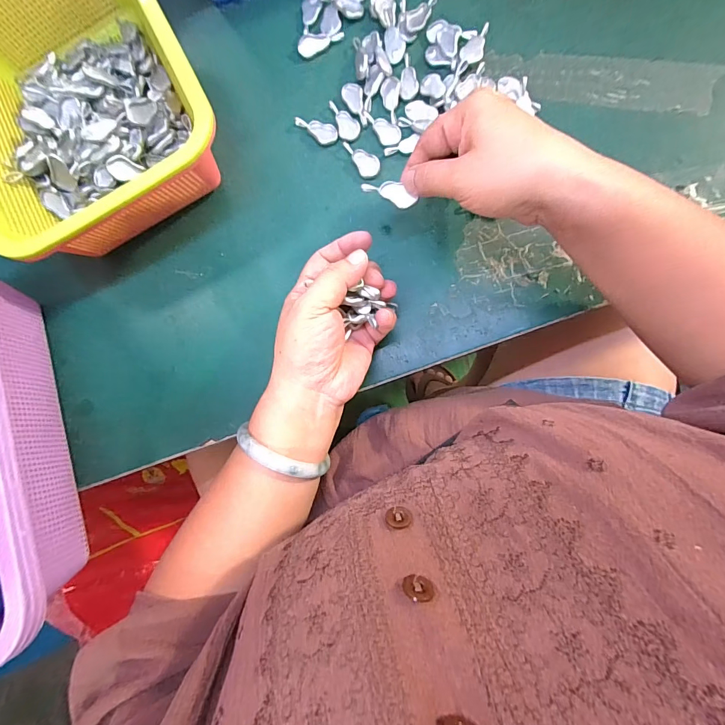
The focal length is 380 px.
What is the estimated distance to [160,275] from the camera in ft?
1.15

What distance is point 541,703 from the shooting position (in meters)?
0.12

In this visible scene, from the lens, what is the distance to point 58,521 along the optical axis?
288 mm

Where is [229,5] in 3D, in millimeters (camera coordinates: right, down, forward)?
(-128, -344, 367)

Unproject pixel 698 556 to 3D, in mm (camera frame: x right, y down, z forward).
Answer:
(114, 66, 129)

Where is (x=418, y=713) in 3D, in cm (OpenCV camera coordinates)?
(1.8, 11.1, 12.0)

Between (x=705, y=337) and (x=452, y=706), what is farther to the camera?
(x=705, y=337)

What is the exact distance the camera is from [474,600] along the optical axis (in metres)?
0.15

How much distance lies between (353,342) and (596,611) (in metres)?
0.20

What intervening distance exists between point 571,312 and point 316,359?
8.10 inches

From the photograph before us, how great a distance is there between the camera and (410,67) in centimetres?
33.0

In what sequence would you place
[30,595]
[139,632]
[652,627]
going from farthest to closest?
[30,595], [139,632], [652,627]

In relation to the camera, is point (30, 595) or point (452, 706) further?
point (30, 595)

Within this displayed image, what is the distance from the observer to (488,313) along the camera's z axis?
1.001 ft

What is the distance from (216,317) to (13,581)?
0.22m

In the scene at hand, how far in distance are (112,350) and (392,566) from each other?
319 mm

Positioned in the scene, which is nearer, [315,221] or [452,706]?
[452,706]

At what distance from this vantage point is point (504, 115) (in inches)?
8.37

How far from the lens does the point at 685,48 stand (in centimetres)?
30.1

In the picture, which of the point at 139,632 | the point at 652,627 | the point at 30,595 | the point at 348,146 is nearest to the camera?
the point at 652,627

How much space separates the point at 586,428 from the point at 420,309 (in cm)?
16.0

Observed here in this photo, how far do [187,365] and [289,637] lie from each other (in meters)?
0.25

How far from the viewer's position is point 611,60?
311mm
